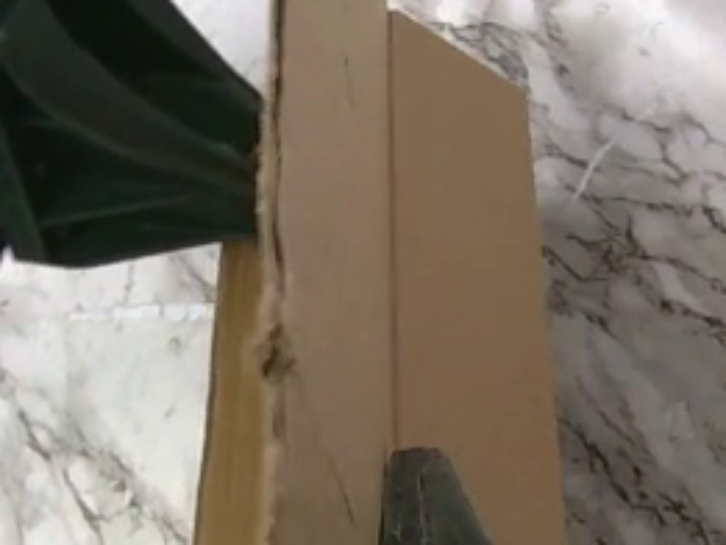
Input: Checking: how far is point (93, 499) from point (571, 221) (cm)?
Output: about 21.3 cm
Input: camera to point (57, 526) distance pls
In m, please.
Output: about 0.424 m
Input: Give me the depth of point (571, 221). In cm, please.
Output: about 32.3 cm
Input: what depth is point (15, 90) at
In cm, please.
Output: about 26.0 cm
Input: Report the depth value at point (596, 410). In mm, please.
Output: about 302 mm
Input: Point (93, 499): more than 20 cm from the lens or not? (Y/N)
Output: Y
